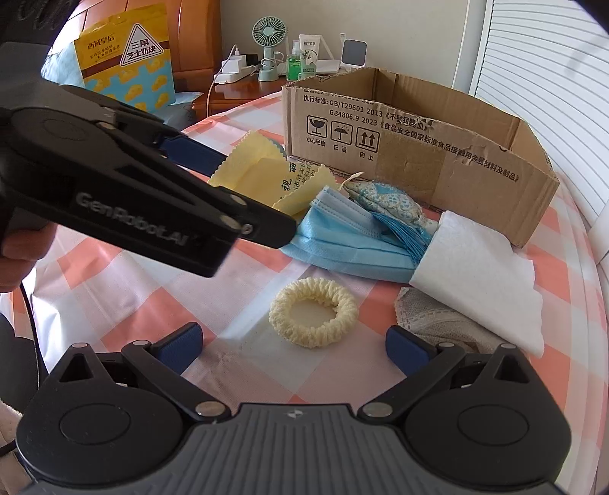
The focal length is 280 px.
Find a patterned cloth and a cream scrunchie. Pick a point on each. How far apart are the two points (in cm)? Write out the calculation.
Patterned cloth: at (106, 296), depth ≈ 16.5 cm
Cream scrunchie: at (324, 291), depth ≈ 16.0 cm
Gap across the image ≈ 14.7 cm
Depth gap = 16.5 - 16.0 = 0.5 cm
Distance = √(gap across the image² + depth gap²) = √(14.7² + 0.5²) = 14.7 cm
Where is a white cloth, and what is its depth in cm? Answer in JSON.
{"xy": [470, 269], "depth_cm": 15.0}
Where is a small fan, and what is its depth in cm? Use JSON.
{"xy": [269, 29], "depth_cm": 60.9}
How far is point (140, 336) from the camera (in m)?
0.147
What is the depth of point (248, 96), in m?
0.613
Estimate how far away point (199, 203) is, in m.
0.085
